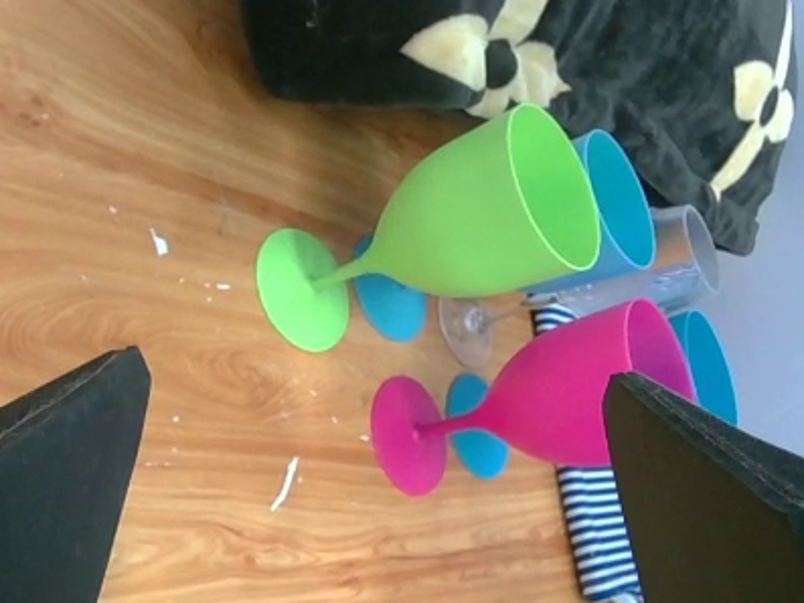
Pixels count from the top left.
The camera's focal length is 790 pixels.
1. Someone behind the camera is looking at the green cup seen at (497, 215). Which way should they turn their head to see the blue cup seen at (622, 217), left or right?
right
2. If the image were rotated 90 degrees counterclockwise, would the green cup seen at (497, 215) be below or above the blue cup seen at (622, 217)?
below
